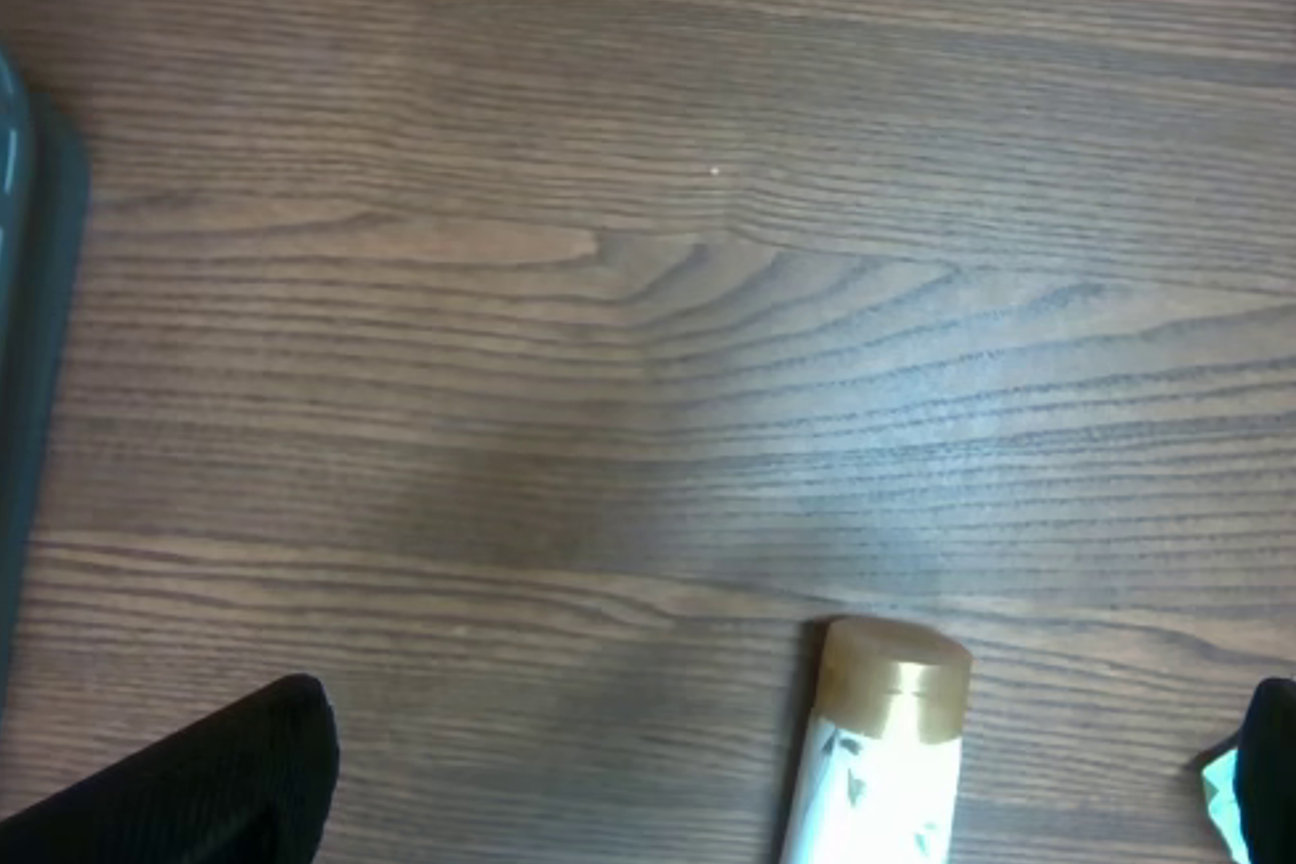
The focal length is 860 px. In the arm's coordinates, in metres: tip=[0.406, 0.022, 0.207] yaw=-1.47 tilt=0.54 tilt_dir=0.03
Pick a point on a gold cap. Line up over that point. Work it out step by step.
Gold cap: at (891, 669)
Where the gripper would land: (745, 568)
Error right in the image ≈ 0.044 m
Error up in the image ≈ -0.026 m
Image right, in the arm's axes = (cos(yaw), sin(yaw)) = (cos(-1.47), sin(-1.47)) = (0.101, -0.995)
Image up, in the arm's axes = (-sin(yaw), cos(yaw)) = (0.995, 0.101)
Move = error right × image right + error up × image up = 0.044 × (0.101, -0.995) + (-0.026) × (0.995, 0.101) = (-0.021, -0.046) m
New position = tip + move = (0.406, 0.022) + (-0.021, -0.046) = (0.385, -0.024) m
Distance to move = √((-0.021)² + (-0.046)²) = 0.051 m
Lined up already (within 0.02 m)? 0.051 ≥ 0.02, so no
